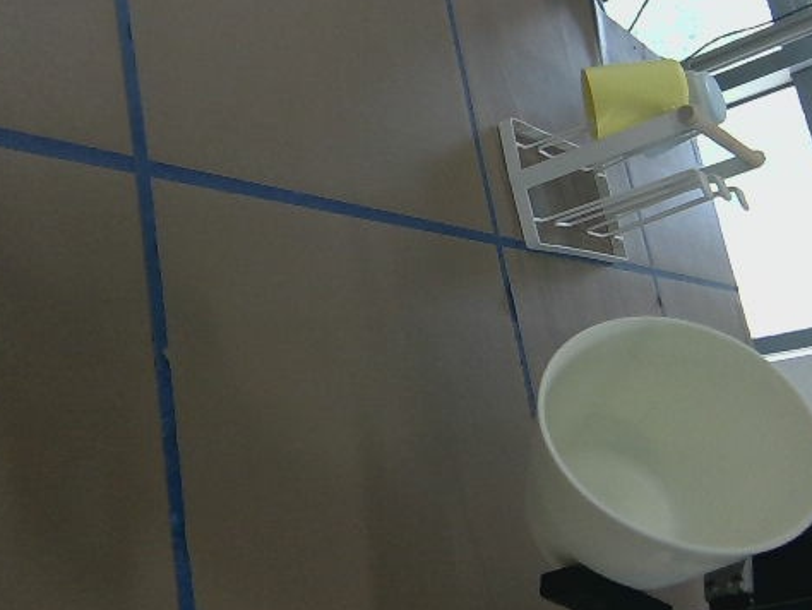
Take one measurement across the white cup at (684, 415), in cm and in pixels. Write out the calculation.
True size ≈ 12.8 cm
Opposite edges: (664, 584), (695, 324)
Size in pixels = sqrt((695 - 664)^2 + (584 - 324)^2) = 262 px
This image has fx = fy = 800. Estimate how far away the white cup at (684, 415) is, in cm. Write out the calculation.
Distance from the camera = focal length * true size / size in pixels = 800 * 12.8 / 262 = 39.1 cm
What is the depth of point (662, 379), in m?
0.42
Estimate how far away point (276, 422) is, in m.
0.46
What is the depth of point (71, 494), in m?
0.35
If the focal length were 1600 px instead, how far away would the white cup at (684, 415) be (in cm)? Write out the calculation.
Distance from the camera = focal length * true size / size in pixels = 1600 * 12.8 / 262 = 78.2 cm
